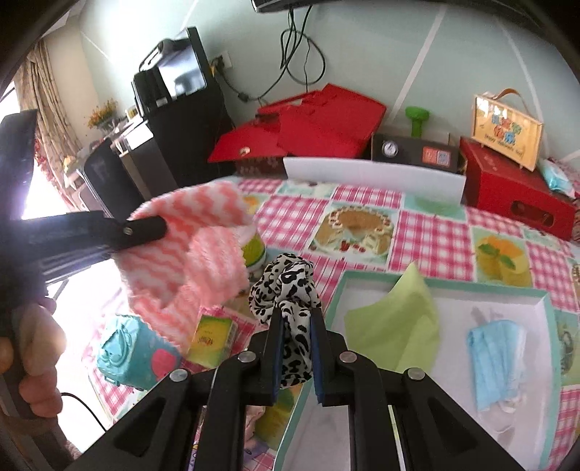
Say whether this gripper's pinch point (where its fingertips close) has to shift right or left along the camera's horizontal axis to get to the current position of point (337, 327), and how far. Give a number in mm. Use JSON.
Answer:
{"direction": "right", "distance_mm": 45}

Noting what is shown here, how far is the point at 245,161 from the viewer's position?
2.322ft

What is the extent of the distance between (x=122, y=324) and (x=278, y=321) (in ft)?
0.687

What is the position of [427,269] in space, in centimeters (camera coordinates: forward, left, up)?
(24.7, -17.0, -1.8)

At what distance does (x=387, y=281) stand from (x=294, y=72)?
712 mm

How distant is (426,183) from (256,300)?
384 millimetres

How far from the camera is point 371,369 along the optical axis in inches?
2.69

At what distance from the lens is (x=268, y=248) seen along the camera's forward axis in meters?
0.343

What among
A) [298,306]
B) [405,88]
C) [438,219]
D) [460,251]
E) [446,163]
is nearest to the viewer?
[298,306]

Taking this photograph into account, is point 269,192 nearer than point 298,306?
No

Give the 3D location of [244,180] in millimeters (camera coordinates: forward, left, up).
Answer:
(511, 119, 183)

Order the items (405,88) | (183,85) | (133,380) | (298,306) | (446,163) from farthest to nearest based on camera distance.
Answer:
(183,85)
(405,88)
(446,163)
(133,380)
(298,306)

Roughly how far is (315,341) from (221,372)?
43 millimetres

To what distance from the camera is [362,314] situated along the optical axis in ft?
0.749

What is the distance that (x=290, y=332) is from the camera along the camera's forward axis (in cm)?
10.4

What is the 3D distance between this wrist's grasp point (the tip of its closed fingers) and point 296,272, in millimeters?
28

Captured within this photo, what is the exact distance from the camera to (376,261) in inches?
10.91

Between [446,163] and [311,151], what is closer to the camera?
[446,163]

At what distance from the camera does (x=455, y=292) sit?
0.662 feet

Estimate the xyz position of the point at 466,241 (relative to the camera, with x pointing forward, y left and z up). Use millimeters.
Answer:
(256, -253, 20)

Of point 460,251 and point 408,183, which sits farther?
point 408,183

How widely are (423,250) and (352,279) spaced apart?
11.9cm

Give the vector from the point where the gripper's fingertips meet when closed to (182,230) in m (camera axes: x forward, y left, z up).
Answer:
(0.017, 0.081, 0.055)

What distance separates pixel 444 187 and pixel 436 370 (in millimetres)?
334

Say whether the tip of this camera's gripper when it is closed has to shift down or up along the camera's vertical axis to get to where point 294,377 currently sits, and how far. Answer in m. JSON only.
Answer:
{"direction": "down", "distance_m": 0.028}

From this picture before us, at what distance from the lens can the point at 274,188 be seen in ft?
1.479

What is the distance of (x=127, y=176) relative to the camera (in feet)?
1.786
